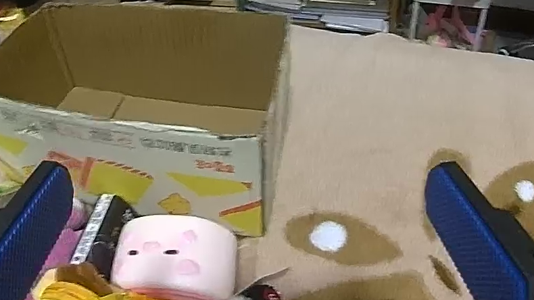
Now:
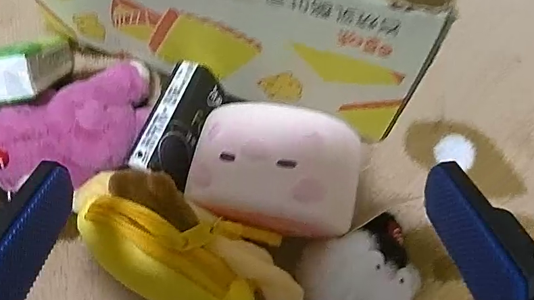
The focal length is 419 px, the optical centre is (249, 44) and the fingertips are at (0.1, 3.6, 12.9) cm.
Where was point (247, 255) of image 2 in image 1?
out of view
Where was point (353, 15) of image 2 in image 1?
[198, 148]
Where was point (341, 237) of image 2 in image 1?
out of view
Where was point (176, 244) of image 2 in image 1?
out of view
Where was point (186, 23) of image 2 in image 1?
[99, 166]
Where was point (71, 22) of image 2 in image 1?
[22, 171]
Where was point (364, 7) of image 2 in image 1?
[203, 142]
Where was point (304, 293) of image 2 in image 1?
out of view
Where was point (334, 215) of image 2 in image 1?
[212, 284]
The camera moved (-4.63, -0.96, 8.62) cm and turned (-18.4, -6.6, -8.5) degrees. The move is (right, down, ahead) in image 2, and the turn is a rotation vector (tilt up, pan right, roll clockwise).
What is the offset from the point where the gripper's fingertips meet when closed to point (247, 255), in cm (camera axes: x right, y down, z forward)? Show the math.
Match in image 1: out of view, so can't triangulate
Depth ≈ 14.6 cm
Right of the camera ≈ -0.1 cm
Down from the camera ≈ 8.1 cm
From the fingertips = (right, down, depth) - fingertips = (-0.1, 8.1, 14.6) - (0.1, 3.6, 12.9) = (-0.2, 4.5, 1.7) cm
Is that point where the fingertips would close? no
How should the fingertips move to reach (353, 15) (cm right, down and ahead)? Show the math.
Match in image 1: (198, 148)
Lens distortion: small
Corrected for the turn = (198, 148) rotated by (18.4, 6.6, 8.5) degrees = (243, 7)
Disparity in x = 243 - 353 = -110 px
Pixels from centre = 243 - 249 = -6 px
Depth = (focal length · move right - pixels from centre · move ahead) / disparity = (419 · (-4.63) - (-6) · 8.62) / (-110) = (-1939.97 - (-51.72)) / (-110) = -1888.25 / (-110) = 17.2 cm
Right of the camera = (x - centre x) · depth / focal length = (353 - 249) · 17.2 / 419 = 4.3 cm
Down from the camera = (y - centre y) · depth / focal length = (15 - 44) · 17.2 / 419 = -1.2 cm
From the fingertips = (right, down, depth) - fingertips = (4.3, -1.2, 17.2) - (0.1, 3.6, 12.9) = (4.2, -4.8, 4.3) cm
Is that point where the fingertips would close? no
